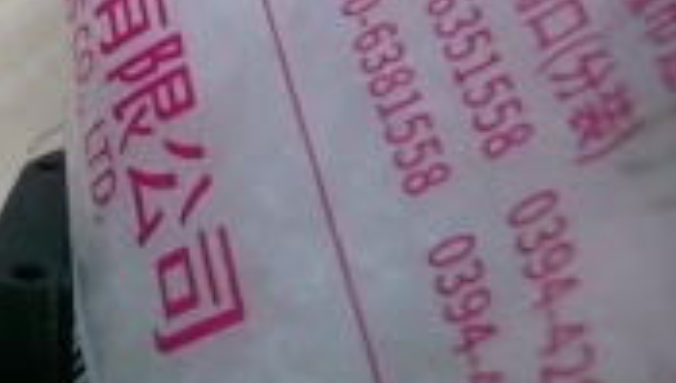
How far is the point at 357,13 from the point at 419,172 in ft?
0.042

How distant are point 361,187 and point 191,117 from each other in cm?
1.5

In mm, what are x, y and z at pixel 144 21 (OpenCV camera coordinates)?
(-16, -14, 67)

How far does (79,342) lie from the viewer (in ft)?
0.208

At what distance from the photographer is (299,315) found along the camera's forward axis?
0.054 metres

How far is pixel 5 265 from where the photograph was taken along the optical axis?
0.209ft

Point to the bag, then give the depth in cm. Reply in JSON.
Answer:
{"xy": [461, 195], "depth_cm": 5.2}

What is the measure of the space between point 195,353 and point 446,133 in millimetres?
22

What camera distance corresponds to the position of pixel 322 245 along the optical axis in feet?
0.179

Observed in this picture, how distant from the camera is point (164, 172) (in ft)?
0.202

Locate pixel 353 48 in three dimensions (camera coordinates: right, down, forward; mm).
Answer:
(1, -10, 58)

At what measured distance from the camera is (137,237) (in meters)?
0.061

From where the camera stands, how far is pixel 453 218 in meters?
0.052

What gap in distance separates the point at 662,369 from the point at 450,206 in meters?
0.014

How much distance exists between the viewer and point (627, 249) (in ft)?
0.154
